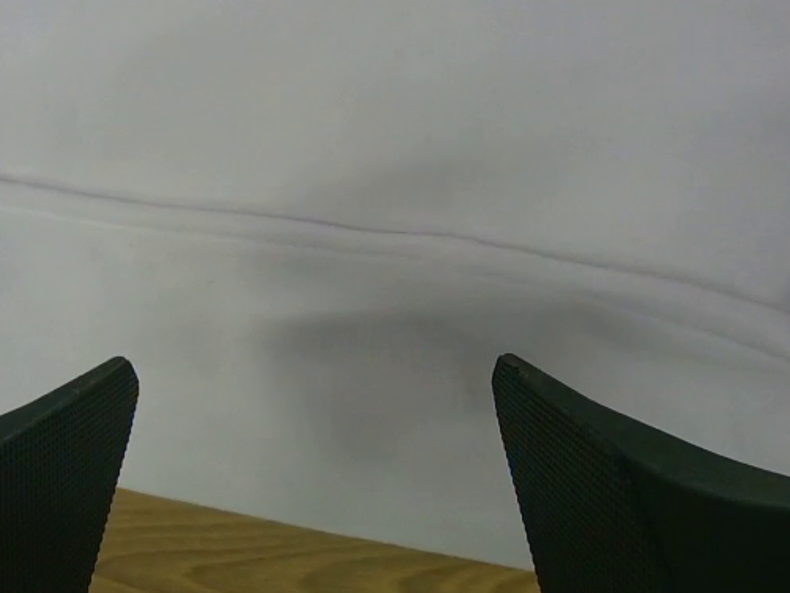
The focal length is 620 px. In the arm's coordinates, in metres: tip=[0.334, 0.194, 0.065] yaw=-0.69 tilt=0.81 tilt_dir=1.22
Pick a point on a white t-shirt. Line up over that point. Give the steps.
White t-shirt: pixel (308, 161)
Where the gripper would land: (363, 337)
Error right in the picture ~ -0.015 m
Error up in the picture ~ 0.053 m
Picture right, in the arm's axes = (cos(yaw), sin(yaw)) = (cos(-0.69), sin(-0.69)) = (0.771, -0.637)
Picture up, in the arm's axes = (-sin(yaw), cos(yaw)) = (0.637, 0.771)
Move = error right * picture right + error up * picture up = -0.015 * (0.771, -0.637) + 0.053 * (0.637, 0.771) = (0.022, 0.050) m
Target = tip + move = (0.334, 0.194) + (0.022, 0.050) = (0.356, 0.244) m
Distance to move = sqrt(0.022**2 + 0.050**2) = 0.055 m
Lined up already (within 0.02 m)? 0.055 >= 0.02, so no
